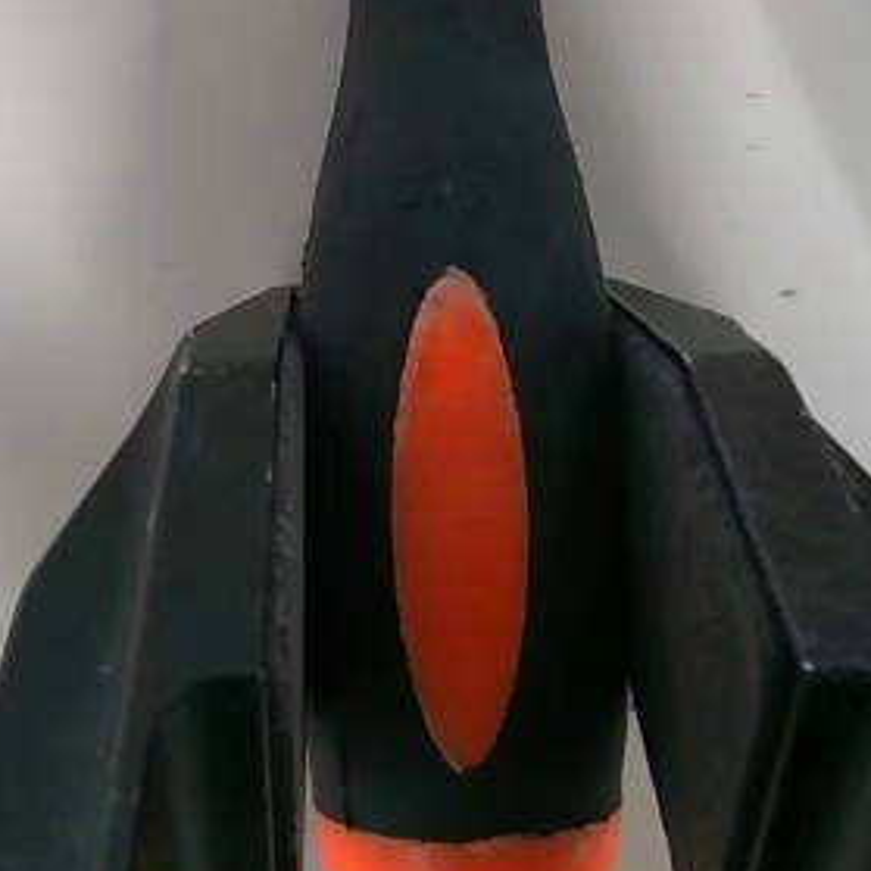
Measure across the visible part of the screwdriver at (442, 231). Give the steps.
Physical span: about 1.9 cm
Endpoints: (310, 235), (591, 227)
Apparent span = sqrt((591 - 310)^2 + (235 - 227)^2) = 281 px
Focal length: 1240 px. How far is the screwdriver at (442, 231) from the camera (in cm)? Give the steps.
Distance = focal length * physical span / apparent span = 1240 * 1.9 / 281 = 8.4 cm
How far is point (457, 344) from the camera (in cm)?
7.8
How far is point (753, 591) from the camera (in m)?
0.06
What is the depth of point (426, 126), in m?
0.08
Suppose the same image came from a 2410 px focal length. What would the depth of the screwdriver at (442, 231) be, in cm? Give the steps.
Distance = focal length * physical span / apparent span = 2410 * 1.9 / 281 = 16.3 cm
